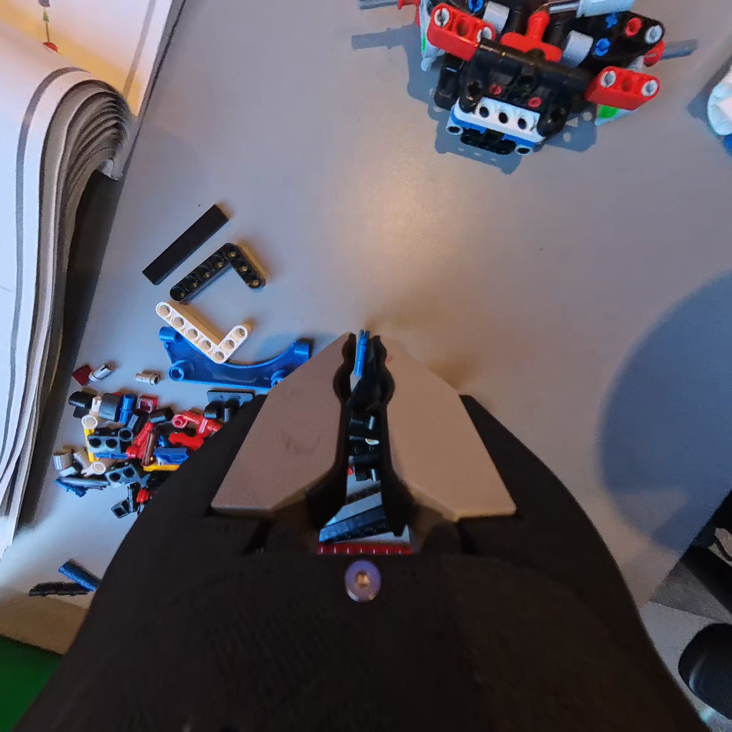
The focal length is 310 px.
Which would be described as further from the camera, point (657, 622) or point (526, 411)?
point (657, 622)

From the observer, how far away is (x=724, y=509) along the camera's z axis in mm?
286

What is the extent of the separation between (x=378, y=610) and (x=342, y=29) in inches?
7.69

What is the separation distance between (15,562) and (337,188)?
11.22 inches

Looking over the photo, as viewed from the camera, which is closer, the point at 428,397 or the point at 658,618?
the point at 428,397

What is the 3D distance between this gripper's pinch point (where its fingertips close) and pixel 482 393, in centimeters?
7.5

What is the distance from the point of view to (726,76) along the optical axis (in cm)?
12.7

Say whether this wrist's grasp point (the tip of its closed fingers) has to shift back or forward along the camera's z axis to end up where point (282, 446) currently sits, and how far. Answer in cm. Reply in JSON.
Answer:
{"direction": "back", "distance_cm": 7.4}

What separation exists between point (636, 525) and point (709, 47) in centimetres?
25.1

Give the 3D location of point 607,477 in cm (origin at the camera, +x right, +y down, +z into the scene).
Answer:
(14.8, 6.8, 18.8)

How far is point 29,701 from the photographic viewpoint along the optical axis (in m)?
0.178

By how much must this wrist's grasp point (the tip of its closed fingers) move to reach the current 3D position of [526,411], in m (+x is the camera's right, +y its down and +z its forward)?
(0.092, 0.041, 0.023)

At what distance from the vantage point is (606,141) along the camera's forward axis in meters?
0.142

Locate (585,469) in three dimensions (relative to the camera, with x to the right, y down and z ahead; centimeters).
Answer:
(13.2, 6.2, 18.5)

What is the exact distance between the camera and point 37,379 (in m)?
0.137

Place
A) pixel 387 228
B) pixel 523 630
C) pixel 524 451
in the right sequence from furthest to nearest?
pixel 387 228 → pixel 524 451 → pixel 523 630

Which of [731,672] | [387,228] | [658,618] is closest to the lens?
[387,228]

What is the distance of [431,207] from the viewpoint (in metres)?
0.147

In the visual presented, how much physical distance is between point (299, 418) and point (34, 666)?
276 millimetres

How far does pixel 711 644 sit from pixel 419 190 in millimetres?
417

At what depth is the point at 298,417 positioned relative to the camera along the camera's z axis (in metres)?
0.087

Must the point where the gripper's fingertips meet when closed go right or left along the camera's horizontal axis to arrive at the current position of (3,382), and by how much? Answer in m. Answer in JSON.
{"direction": "left", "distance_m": 0.161}

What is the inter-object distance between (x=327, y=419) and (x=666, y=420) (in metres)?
0.209

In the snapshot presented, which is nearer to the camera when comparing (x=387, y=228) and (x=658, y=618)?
(x=387, y=228)

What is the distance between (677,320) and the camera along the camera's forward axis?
16.5 cm

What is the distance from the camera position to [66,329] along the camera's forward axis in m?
0.153

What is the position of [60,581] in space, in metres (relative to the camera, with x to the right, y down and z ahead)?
(-0.188, 0.133, 0.189)
